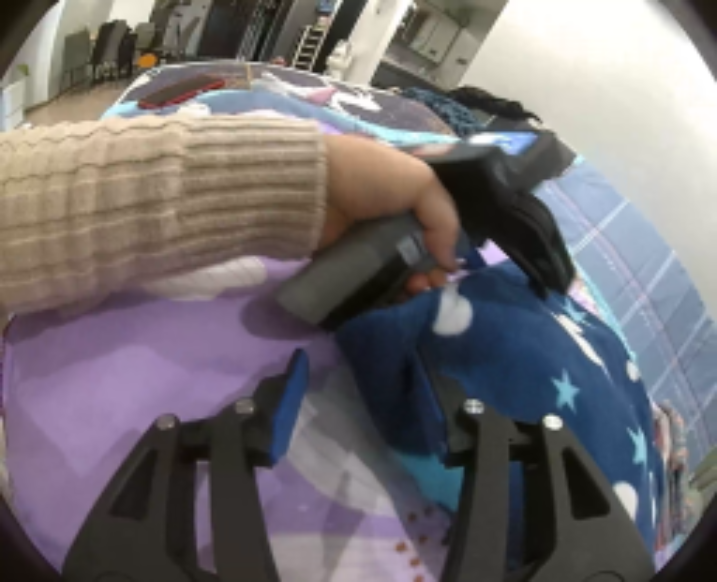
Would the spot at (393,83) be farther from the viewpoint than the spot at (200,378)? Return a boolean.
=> true
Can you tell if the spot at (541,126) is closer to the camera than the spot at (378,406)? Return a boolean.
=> false
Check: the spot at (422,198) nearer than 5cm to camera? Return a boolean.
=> false
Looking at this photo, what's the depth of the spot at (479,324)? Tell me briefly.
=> 14.2cm.
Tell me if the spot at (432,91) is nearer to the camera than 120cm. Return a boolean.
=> false
